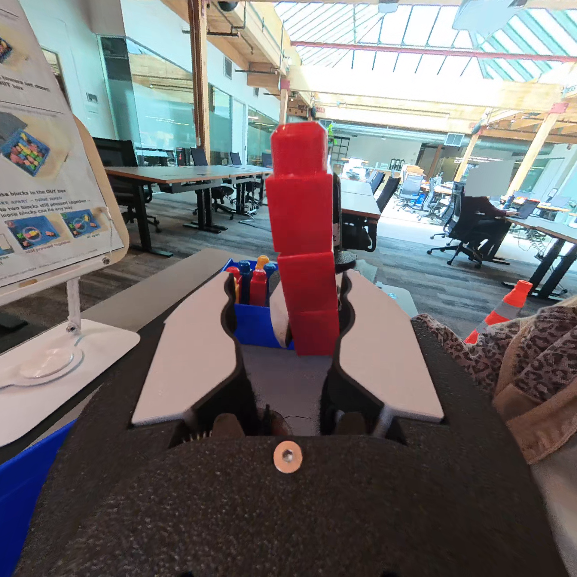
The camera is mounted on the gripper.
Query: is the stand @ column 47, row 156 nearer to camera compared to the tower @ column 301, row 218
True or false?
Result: false
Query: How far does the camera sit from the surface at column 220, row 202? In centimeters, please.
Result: 429.4
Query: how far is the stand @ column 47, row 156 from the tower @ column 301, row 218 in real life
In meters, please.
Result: 0.417
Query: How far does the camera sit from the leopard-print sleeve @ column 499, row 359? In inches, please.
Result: 13.7
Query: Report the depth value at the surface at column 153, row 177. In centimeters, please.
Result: 209.3
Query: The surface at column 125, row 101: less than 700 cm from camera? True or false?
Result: true
